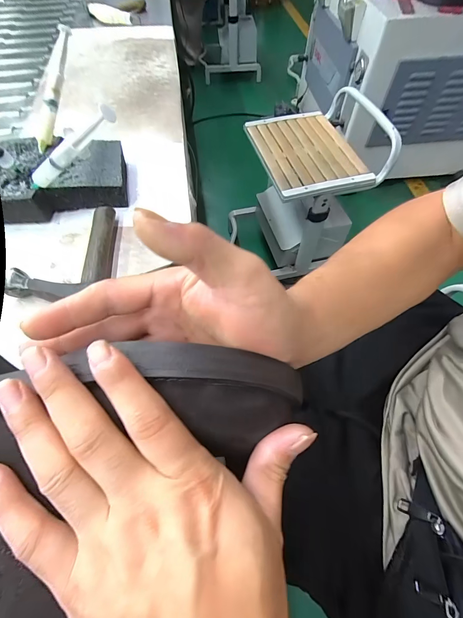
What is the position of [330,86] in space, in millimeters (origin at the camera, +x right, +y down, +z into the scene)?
(460, -1030, 1340)

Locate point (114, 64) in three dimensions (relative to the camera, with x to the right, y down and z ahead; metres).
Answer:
(-0.227, -0.472, 0.559)

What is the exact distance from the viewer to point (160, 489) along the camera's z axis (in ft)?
0.44

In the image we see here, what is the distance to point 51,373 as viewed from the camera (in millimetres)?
145

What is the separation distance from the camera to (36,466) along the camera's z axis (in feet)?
0.45

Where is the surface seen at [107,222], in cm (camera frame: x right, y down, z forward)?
(-13.8, -9.5, 32.0)

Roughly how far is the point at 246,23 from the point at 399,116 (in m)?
1.40

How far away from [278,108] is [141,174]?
1554 mm

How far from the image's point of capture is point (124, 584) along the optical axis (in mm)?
121

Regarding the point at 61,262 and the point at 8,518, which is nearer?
the point at 8,518

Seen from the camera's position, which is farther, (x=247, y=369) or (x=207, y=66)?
(x=207, y=66)

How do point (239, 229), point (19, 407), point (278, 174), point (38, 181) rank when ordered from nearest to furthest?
point (19, 407), point (38, 181), point (278, 174), point (239, 229)

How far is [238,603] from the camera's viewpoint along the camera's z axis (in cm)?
12.1

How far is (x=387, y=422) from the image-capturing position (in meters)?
0.31

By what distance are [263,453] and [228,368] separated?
0.163ft

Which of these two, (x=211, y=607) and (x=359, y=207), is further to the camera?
(x=359, y=207)

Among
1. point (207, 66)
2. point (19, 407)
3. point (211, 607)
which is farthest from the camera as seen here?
point (207, 66)

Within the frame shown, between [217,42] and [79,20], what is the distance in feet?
5.66

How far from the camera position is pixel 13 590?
0.434 feet

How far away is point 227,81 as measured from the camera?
206.0 cm

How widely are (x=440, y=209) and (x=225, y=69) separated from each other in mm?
2339

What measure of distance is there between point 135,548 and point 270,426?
0.08m

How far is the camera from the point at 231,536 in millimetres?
128
